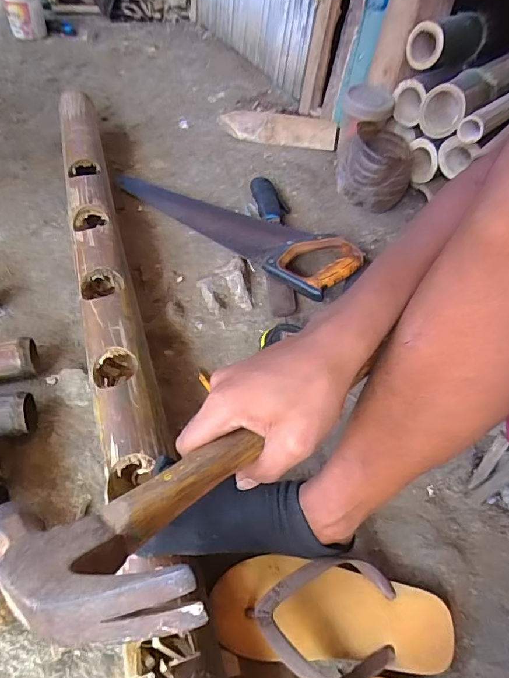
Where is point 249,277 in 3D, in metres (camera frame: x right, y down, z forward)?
(-0.008, -0.106, 0.755)

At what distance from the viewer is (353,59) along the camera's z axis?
3.454ft

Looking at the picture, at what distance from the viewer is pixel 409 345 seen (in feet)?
0.908

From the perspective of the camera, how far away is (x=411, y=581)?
47.5 cm

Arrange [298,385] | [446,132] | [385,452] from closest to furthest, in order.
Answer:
[298,385] < [385,452] < [446,132]

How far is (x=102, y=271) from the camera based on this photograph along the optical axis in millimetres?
629

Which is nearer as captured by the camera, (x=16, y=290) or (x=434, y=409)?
(x=434, y=409)

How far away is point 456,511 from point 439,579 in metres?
0.095

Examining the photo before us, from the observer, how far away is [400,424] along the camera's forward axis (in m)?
0.313

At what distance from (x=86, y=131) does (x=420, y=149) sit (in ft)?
2.316

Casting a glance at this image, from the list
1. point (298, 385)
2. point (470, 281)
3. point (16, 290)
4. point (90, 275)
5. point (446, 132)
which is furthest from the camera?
point (446, 132)

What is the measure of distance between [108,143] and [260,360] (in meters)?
0.936

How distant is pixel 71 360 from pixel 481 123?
2.681 feet

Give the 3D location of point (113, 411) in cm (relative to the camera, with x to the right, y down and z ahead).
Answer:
(-15.8, 8.1, 48.4)

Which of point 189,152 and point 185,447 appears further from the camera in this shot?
point 189,152

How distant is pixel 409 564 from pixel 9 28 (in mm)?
1795

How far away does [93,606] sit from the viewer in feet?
0.570

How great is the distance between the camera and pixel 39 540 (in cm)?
21.5

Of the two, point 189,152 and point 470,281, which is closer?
point 470,281

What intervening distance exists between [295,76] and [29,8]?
0.847 meters

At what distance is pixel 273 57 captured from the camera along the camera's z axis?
4.272 ft

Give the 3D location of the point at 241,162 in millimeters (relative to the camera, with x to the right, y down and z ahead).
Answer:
(-30, -404, 1006)

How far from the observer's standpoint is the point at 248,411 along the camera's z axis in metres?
0.264
